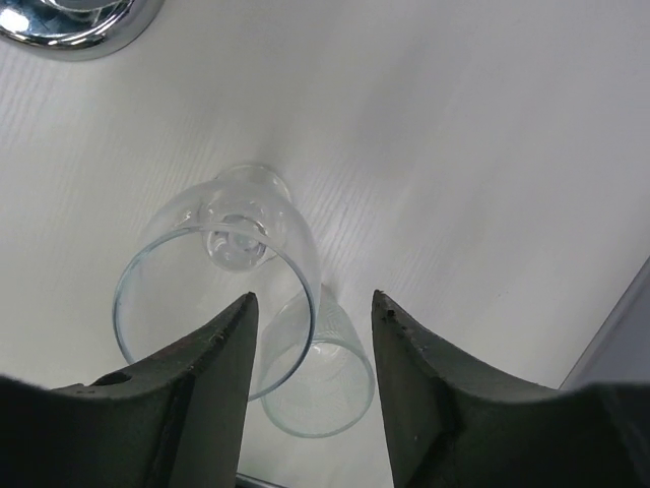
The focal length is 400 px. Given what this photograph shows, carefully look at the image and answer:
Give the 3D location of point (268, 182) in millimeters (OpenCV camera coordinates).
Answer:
(-43, -50, 307)

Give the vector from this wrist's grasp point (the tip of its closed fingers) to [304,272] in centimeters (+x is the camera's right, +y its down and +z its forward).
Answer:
(-1.3, 0.0, 17.1)

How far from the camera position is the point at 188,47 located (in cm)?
27.6

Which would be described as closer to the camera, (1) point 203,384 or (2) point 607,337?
(1) point 203,384

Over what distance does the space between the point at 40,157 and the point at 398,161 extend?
0.264 meters

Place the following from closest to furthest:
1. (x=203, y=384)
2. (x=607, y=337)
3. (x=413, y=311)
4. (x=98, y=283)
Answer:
1. (x=203, y=384)
2. (x=98, y=283)
3. (x=413, y=311)
4. (x=607, y=337)

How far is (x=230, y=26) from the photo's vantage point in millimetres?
276

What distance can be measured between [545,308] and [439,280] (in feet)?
0.369

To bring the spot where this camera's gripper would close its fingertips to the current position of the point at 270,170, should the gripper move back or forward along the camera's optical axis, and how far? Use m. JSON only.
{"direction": "forward", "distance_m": 0.156}

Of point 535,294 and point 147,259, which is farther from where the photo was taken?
point 535,294

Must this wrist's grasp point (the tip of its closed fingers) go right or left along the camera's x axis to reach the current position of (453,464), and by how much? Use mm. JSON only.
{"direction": "right", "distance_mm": 23}

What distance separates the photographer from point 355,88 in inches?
11.68

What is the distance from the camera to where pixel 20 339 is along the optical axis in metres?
0.313

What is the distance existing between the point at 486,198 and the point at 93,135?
0.308m

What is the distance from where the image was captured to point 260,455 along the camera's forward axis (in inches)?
14.52

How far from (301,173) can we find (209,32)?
0.382 ft

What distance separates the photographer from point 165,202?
0.987 feet

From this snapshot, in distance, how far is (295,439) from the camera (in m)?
0.369

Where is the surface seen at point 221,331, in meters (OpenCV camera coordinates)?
(-0.026, 0.022, 0.102)

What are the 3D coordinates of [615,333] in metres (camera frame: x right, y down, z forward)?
(0.288, 0.085, 0.388)

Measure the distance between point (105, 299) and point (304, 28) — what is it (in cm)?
25.5

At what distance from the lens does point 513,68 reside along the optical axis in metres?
0.307

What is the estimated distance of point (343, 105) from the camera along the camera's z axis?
0.299m

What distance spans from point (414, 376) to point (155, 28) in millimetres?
292

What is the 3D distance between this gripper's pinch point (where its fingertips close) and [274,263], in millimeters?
177

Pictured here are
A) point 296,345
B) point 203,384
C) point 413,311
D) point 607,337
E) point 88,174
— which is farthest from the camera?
point 607,337

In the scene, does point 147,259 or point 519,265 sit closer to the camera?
point 147,259
